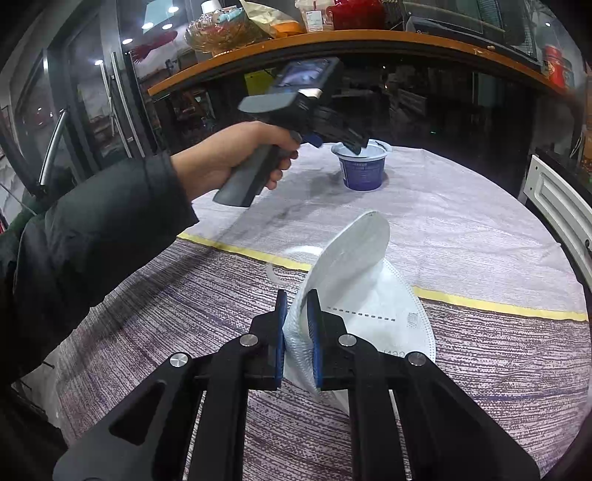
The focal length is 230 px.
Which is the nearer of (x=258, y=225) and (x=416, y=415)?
(x=416, y=415)

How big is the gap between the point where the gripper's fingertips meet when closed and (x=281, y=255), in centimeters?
12.9

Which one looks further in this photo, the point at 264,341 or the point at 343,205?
the point at 343,205

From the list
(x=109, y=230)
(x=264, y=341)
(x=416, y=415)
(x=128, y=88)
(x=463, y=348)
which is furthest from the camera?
(x=128, y=88)

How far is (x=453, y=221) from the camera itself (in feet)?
0.803

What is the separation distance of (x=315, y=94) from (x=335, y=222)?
156 millimetres

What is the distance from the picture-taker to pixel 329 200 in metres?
0.326

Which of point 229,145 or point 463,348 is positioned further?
point 229,145

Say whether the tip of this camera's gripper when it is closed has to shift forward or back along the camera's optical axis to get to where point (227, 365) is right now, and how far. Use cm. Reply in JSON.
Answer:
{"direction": "back", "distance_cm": 6.5}

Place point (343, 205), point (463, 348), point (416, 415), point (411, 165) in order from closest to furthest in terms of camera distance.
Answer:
point (416, 415) → point (463, 348) → point (343, 205) → point (411, 165)

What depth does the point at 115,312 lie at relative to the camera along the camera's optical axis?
0.731 ft

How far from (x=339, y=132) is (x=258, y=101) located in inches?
3.73

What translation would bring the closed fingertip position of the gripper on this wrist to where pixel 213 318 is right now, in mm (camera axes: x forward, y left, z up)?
(75, 83, -40)

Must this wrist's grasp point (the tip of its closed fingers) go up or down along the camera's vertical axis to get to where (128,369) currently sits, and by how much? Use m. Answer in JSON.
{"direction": "down", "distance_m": 0.099}

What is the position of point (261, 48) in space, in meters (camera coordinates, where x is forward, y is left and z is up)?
(0.395, 0.082, 0.455)

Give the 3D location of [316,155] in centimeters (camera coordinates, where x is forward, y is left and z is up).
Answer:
(46.8, -4.3, 18.3)

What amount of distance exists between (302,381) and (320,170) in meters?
0.372

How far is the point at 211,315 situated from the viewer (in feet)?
0.683

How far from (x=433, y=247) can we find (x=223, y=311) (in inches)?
9.14

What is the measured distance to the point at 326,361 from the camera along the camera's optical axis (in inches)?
2.79

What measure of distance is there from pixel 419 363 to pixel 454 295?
0.499 feet

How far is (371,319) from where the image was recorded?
0.167m

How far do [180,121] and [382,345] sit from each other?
758 millimetres

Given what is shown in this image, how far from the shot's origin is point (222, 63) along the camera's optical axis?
42.2 cm

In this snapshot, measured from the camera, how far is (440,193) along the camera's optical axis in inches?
11.61

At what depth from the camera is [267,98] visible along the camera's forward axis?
18.8 centimetres

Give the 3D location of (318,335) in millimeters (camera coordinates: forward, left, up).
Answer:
(85, -9, -38)
